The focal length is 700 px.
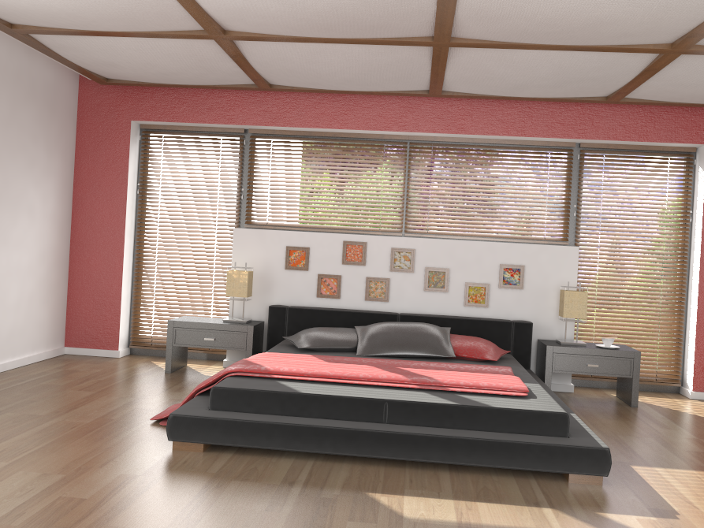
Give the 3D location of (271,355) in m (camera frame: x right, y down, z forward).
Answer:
(-0.53, 0.61, 4.66)

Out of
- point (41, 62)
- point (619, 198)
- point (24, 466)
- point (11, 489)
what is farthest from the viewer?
point (619, 198)

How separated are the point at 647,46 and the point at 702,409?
286cm

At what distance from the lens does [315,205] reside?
20.4 feet

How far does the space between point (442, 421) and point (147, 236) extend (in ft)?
12.4

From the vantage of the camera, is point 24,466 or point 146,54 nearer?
point 24,466

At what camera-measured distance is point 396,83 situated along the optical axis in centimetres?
526

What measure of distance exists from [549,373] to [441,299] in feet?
3.48

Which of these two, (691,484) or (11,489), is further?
(691,484)

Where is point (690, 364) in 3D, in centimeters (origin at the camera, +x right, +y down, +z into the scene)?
(283, 84, 584)

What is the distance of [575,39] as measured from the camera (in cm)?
398

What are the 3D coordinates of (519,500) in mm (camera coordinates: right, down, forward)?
(742, 1047, 3102)

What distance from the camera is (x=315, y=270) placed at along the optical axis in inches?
234

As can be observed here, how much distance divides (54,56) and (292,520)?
397 cm

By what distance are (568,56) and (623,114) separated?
5.54ft

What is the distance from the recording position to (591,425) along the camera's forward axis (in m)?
4.61

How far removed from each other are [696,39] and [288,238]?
3.38 meters

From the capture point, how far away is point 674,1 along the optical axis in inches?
131

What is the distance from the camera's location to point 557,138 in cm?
584

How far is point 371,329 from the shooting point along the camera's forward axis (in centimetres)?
519

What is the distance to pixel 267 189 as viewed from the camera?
20.5ft

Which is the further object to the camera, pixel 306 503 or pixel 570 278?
pixel 570 278

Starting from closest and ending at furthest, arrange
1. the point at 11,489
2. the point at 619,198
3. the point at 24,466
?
the point at 11,489
the point at 24,466
the point at 619,198
